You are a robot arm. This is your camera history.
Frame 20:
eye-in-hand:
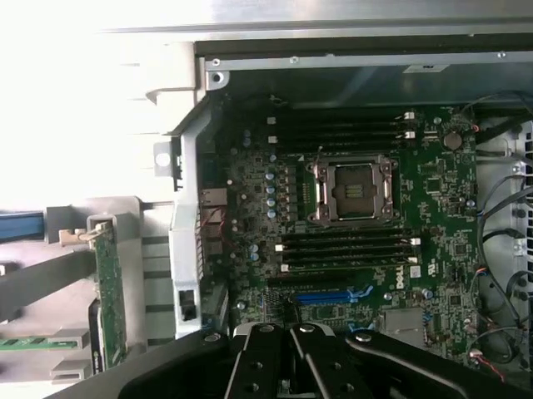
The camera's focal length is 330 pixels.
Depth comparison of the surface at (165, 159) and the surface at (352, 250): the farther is the surface at (352, 250).
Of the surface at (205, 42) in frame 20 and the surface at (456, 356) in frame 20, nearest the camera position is the surface at (205, 42) in frame 20.
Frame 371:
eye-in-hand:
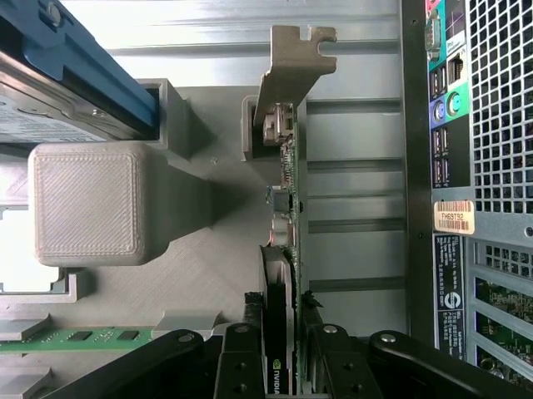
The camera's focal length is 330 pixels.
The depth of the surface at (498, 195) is 6in.
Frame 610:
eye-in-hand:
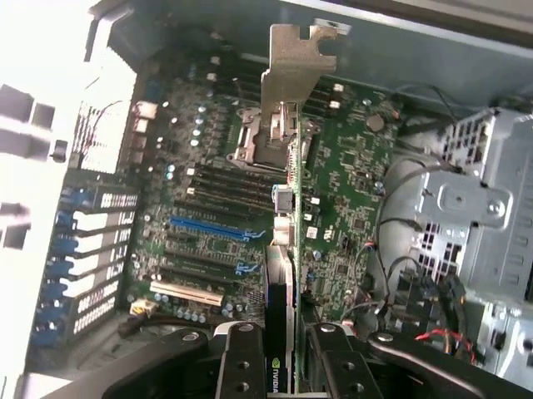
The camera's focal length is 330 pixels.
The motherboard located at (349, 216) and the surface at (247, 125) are 6in apart.
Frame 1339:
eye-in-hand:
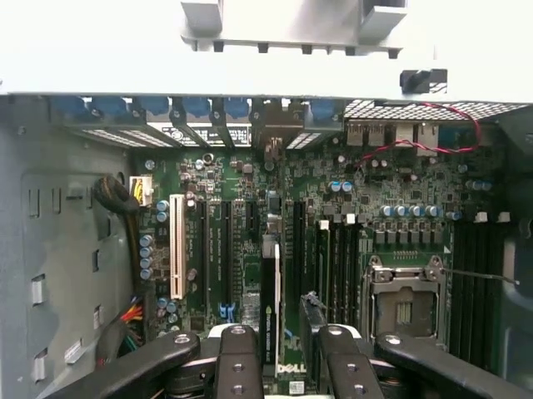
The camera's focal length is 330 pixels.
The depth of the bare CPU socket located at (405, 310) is 11in.
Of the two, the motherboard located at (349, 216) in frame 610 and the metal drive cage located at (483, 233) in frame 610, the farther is the motherboard.
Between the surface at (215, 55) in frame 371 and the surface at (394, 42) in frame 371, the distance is 5in.
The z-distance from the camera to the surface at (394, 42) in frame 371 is 9in.
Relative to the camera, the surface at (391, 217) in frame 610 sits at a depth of 16in.
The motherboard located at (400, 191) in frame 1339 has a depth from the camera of 11in.
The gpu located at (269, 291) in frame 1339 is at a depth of 8in.
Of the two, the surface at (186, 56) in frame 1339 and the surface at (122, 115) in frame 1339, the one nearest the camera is the surface at (186, 56) in frame 1339.
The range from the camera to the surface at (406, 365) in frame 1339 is 4in.
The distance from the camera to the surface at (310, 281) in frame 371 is 9in.
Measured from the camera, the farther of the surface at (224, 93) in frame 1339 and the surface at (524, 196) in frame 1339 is the surface at (524, 196) in frame 1339.
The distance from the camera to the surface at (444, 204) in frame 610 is 12in.
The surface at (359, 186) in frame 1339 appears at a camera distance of 11in.
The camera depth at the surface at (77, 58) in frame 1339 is 5in.
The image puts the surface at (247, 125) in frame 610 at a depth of 15in.
